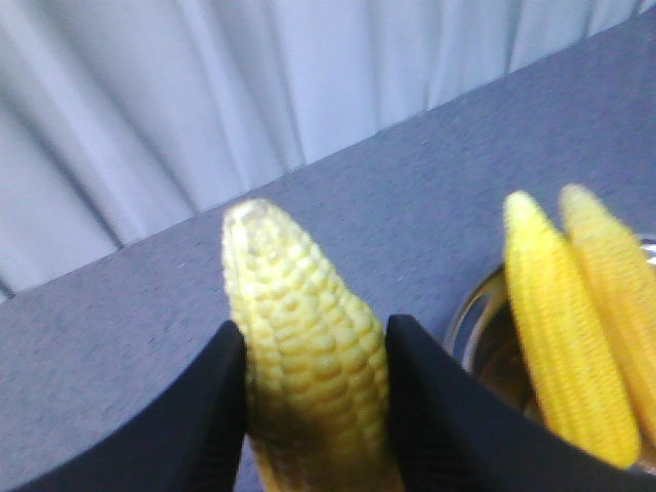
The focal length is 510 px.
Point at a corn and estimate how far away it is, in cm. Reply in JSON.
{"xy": [318, 392], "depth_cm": 9.7}
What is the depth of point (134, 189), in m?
0.537
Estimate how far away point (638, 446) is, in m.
0.310
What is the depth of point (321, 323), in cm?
9.8
